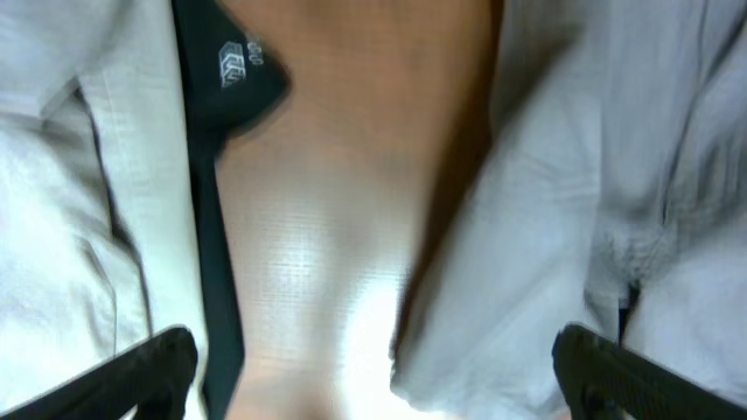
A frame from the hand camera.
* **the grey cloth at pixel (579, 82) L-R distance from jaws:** 13 centimeters to the right
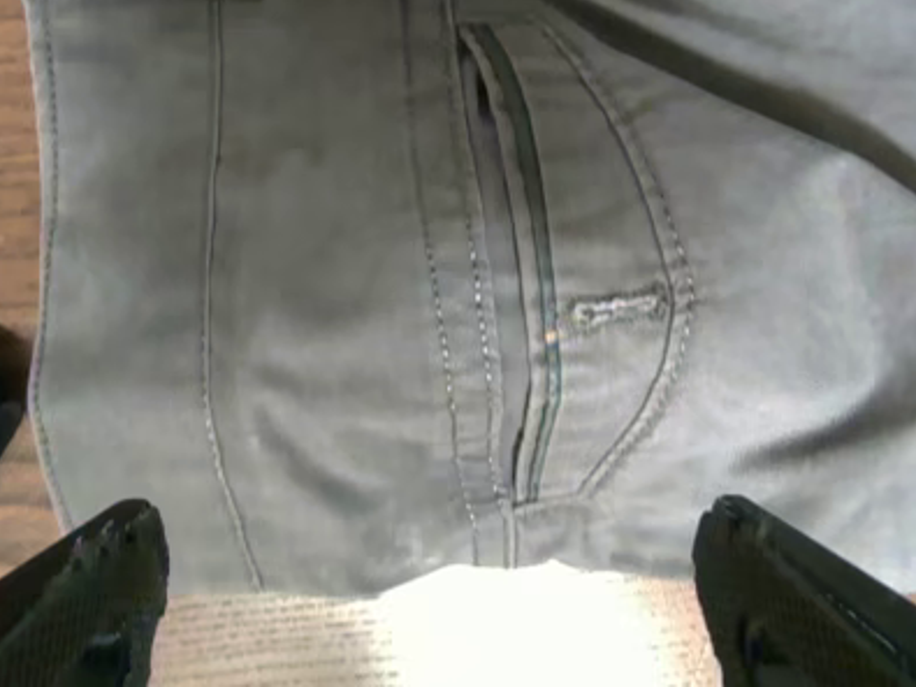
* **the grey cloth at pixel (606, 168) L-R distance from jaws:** 3 centimeters to the right
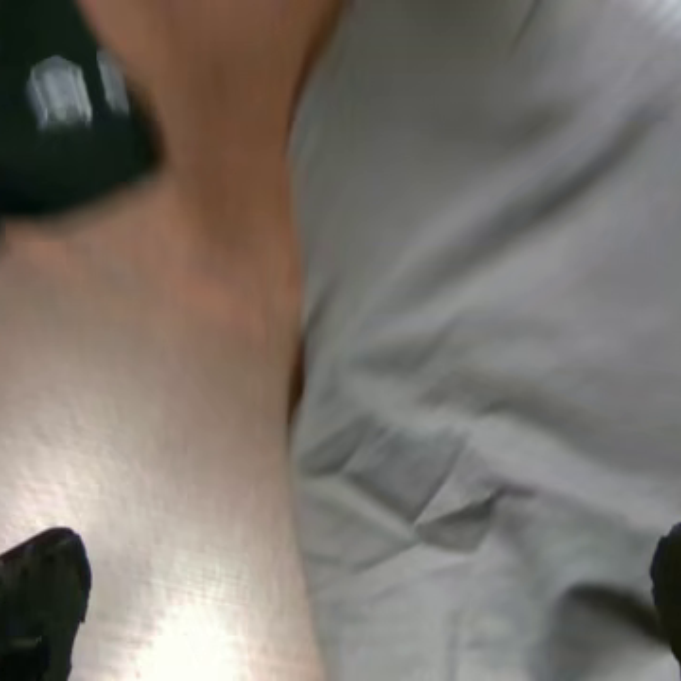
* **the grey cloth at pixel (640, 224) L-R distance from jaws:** 13 centimeters to the right
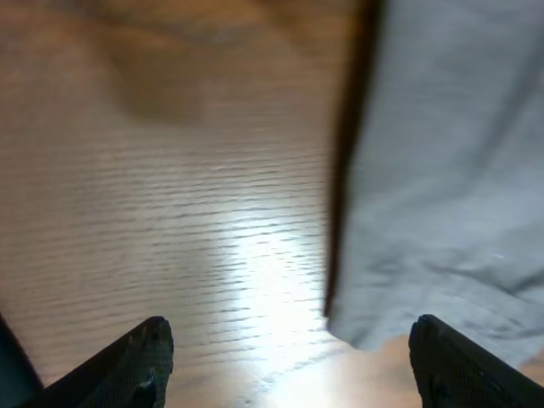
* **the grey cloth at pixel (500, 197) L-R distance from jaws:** 12 centimeters to the right
